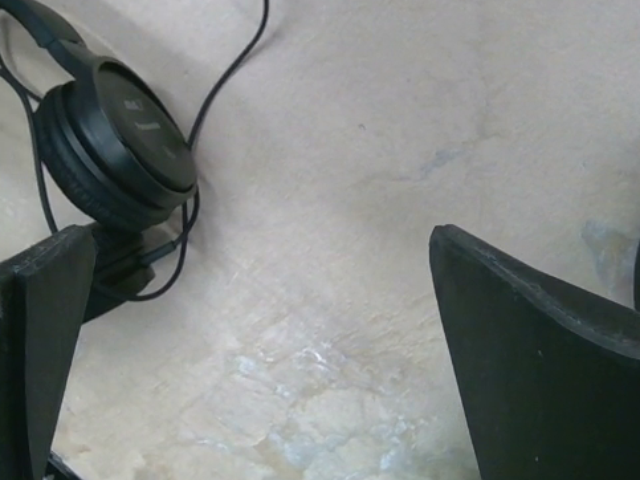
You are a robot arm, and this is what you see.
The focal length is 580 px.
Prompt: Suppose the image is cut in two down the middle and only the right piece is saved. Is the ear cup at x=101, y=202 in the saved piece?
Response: no

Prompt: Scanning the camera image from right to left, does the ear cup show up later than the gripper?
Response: yes

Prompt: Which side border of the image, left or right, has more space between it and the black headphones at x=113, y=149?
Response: right

